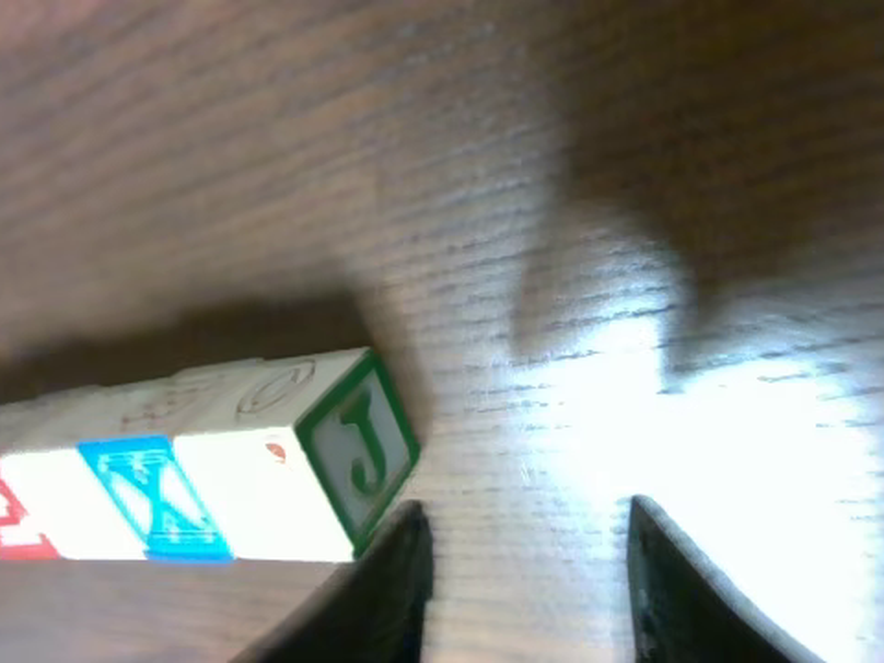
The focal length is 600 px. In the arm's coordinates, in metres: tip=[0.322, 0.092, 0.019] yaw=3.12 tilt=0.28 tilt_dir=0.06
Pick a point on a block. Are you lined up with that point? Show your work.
Block: at (297, 450)
Where the gripper would land: (558, 438)
Offset right in the picture ≈ -0.039 m
Offset up in the picture ≈ 0.010 m (measured parallel to the ground, though from here the point appears below the landing spot)
Picture right, in the arm's axes = (cos(yaw), sin(yaw)) = (cos(3.12), sin(3.12)) = (-1.000, 0.022)
Picture up, in the arm's axes = (-sin(yaw), cos(yaw)) = (-0.022, -1.000)
Move = offset right · picture right + offset up · picture up = -0.039 · (-1.000, 0.022) + 0.010 · (-0.022, -1.000) = (0.039, -0.011) m
Goal = tip + move = (0.322, 0.092) + (0.039, -0.011) = (0.361, 0.081) m
Length of the move = √(0.039² + (-0.011)²) = 0.041 m
Lined up (within 0.02 m)? 0.041 ≥ 0.02, so no
